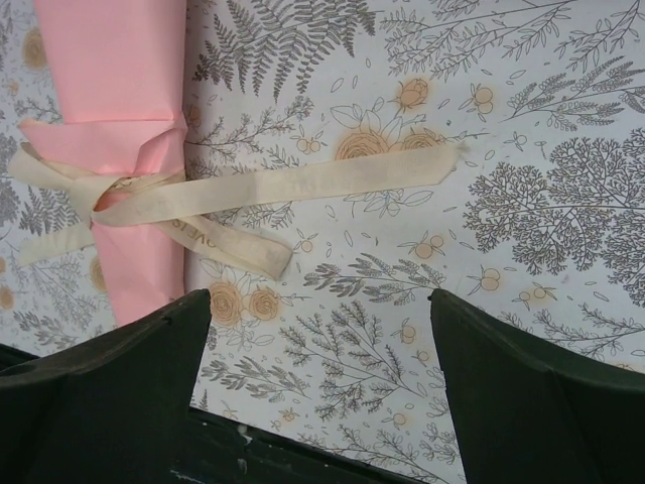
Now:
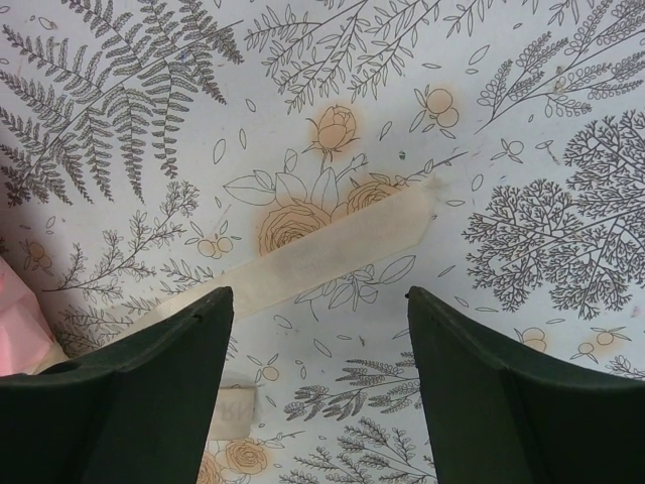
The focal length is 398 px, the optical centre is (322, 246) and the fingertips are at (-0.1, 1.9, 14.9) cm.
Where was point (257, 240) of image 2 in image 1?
[337, 149]
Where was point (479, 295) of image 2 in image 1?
[465, 234]
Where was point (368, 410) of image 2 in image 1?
[361, 296]
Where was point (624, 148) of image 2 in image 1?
[590, 161]
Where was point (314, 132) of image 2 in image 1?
[400, 91]
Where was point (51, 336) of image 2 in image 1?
[184, 166]
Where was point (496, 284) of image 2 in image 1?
[479, 229]
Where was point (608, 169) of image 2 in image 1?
[576, 172]
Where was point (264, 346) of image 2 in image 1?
[311, 224]
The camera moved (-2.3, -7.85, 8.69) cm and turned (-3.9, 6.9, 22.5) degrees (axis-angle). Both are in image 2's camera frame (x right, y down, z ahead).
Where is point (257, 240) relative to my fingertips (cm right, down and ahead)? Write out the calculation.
In image 1: (337, 149)
Lens distortion: small
Without the rotation = (337, 149) rotated by (3.9, -6.9, -22.5) degrees = (245, 131)
Shift in y = 131 - 240 = -109 px
Pixels from centre = 131 - 246 = -115 px
Depth = (focal length × move down - pixels from centre × move ahead) / shift = (398 × (-7.85) - (-115) × 8.69) / (-109) = (-3124.3 - (-999.35)) / (-109) = -2124.95 / (-109) = 19.5 cm
Right of the camera = (x - centre x) × depth / focal length = (257 - 322) × 19.5 / 398 = -3.2 cm
Down from the camera = (y - centre y) × depth / focal length = (240 - 246) × 19.5 / 398 = -0.3 cm
From the fingertips = (right, down, depth) - fingertips = (-3.2, -0.3, 19.5) - (-0.1, 1.9, 14.9) = (-3.1, -2.2, 4.6) cm
Between the fingers? no
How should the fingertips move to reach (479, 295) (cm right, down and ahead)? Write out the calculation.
In image 1: (465, 234)
Lens distortion: small
Without the rotation = (465, 234) rotated by (3.9, -6.9, -22.5) degrees = (395, 165)
Shift in y = 165 - 295 = -130 px
Pixels from centre = 165 - 246 = -81 px
Depth = (focal length × move down - pixels from centre × move ahead) / shift = (398 × (-7.85) - (-81) × 8.69) / (-130) = (-3124.3 - (-703.89)) / (-130) = -2420.41 / (-130) = 18.6 cm
Right of the camera = (x - centre x) × depth / focal length = (479 - 322) × 18.6 / 398 = 7.3 cm
Down from the camera = (y - centre y) × depth / focal length = (295 - 246) × 18.6 / 398 = 2.3 cm
From the fingertips = (right, down, depth) - fingertips = (7.3, 2.3, 18.6) - (-0.1, 1.9, 14.9) = (7.4, 0.4, 3.7) cm
Between the fingers? no
